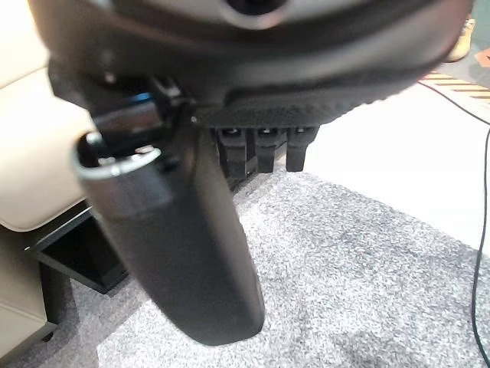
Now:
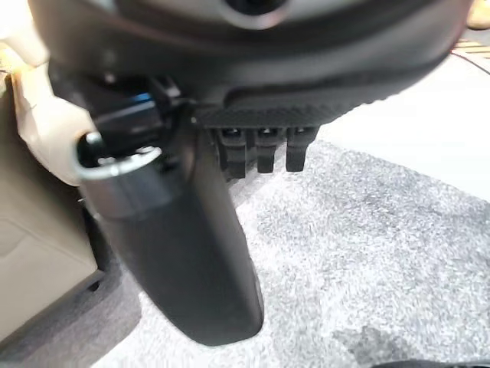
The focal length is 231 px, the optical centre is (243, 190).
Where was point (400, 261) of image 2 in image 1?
[378, 308]
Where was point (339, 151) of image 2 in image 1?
[316, 183]
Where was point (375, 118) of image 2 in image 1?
[351, 149]
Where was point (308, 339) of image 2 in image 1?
out of view
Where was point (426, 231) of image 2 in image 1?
[403, 274]
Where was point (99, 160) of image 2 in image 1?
on the gripper
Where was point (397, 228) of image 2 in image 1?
[374, 270]
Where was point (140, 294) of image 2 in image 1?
[99, 346]
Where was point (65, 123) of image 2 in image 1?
[9, 163]
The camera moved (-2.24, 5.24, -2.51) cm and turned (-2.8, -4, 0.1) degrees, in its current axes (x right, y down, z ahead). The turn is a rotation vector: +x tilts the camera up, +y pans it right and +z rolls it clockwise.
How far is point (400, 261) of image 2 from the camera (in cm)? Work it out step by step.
Same point in image 1: (378, 308)
Lens distortion: small
Without the rotation = (378, 308) rotated by (2.8, 4, -0.1) degrees = (397, 299)
Disparity in y = 299 − 261 = 38 px
Pixels from centre = 299 − 190 = 109 px
Depth = (focal length × move down − pixels from centre × move ahead) ÷ disparity = (231 × 5.24 − 109 × (-2.51)) ÷ 38 = (1210.44 − (-273.59)) ÷ 38 = 1484.03 ÷ 38 = 39.1 cm
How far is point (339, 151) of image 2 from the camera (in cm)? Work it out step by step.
Same point in image 1: (316, 183)
Lens distortion: small
Without the rotation = (316, 183) rotated by (2.8, 4, -0.1) degrees = (334, 171)
Disparity in y = 171 − 151 = 20 px
Pixels from centre = 171 − 190 = -19 px
Depth = (focal length × move down − pixels from centre × move ahead) ÷ disparity = (231 × 5.24 − (-19) × (-2.51)) ÷ 20 = (1210.44 − 47.69) ÷ 20 = 1162.75 ÷ 20 = 58.1 cm
